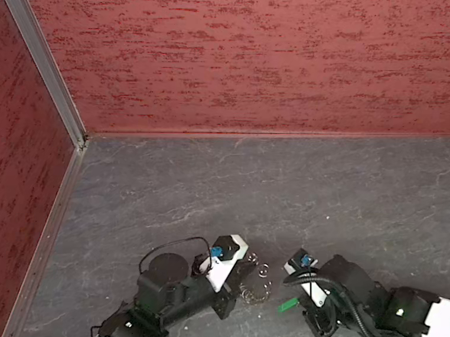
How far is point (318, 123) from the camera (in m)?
1.240
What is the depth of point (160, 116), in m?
1.221
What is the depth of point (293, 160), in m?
1.182
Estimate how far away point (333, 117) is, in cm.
122.3
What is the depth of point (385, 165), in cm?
118.1
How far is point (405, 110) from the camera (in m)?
1.200
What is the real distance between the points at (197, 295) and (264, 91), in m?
0.635
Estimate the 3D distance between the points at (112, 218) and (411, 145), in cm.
83.9
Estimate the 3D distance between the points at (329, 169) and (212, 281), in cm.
56.6
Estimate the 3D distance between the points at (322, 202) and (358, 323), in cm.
51.9
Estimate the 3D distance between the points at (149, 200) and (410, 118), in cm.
75.7
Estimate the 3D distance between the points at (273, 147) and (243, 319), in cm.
50.5
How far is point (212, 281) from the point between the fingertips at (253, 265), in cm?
10.4
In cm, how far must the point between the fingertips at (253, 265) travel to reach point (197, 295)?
13.7
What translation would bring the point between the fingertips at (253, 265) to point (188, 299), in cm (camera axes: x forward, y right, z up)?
-11.3, -9.9, -3.0
